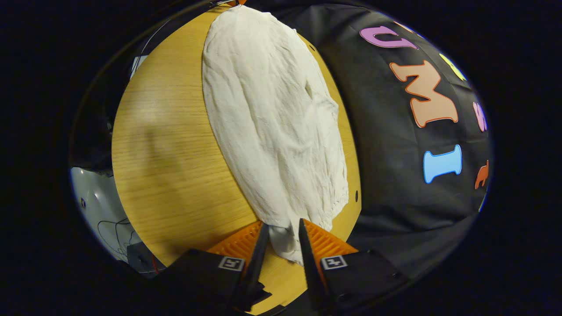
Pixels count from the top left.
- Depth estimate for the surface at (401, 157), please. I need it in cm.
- Looking through the camera, the surface at (401, 157) is about 47.4 centimeters away.
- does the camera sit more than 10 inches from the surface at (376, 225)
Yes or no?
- Yes.
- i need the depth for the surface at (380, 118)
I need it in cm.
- The camera is separated from the surface at (380, 118) by 50.1 centimeters.
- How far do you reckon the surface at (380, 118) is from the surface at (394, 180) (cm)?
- The distance of the surface at (380, 118) from the surface at (394, 180) is about 33.9 centimeters.
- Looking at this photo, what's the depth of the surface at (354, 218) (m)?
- Looking through the camera, the surface at (354, 218) is about 0.516 meters away.
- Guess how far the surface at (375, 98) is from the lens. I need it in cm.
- The estimated depth of the surface at (375, 98) from the camera is 48.7 centimeters.
